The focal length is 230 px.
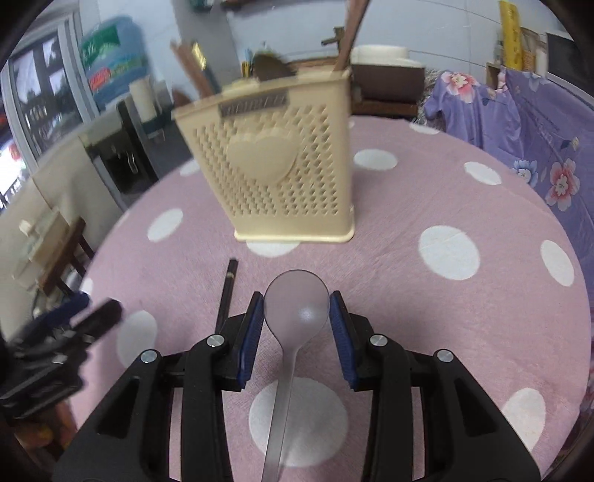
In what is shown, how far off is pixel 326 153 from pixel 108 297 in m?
0.33

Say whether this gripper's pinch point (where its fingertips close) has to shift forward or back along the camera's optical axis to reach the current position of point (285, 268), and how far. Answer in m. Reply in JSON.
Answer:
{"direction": "forward", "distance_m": 0.087}

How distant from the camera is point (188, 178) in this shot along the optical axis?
41.6 centimetres

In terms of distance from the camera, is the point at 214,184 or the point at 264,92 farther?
the point at 214,184

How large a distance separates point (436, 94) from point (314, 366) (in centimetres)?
77.9

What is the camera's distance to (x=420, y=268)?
0.609ft

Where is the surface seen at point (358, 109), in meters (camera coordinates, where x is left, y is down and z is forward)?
(-0.193, -0.404, 0.605)

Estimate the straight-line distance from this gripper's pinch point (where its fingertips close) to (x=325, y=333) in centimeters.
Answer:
5.5

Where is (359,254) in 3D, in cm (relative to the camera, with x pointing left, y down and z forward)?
(-6.0, 1.3, 21.2)

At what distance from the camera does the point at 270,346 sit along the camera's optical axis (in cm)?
16.6

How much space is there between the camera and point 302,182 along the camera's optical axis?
0.18m

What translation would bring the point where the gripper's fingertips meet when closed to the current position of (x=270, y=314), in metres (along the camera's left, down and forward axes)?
(0.016, 0.005, -0.009)

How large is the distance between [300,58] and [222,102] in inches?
42.23

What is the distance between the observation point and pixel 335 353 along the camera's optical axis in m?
0.15

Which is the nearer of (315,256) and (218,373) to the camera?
(218,373)

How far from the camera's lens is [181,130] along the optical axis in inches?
6.23

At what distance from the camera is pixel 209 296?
0.21m

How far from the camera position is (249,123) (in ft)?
0.48

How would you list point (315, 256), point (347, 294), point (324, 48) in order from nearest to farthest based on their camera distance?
point (347, 294), point (315, 256), point (324, 48)

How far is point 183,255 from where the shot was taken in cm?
25.7

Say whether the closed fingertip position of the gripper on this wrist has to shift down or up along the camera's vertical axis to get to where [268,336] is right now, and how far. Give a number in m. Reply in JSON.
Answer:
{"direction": "down", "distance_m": 0.041}

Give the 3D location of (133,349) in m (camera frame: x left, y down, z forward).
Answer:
(0.171, 0.115, 0.174)

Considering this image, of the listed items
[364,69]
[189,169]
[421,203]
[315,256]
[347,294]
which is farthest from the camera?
[364,69]

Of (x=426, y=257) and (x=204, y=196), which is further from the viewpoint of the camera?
(x=204, y=196)

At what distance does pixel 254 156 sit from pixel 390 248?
15.0 cm

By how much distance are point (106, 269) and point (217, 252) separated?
0.726ft

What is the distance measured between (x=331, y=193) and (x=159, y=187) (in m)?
0.41
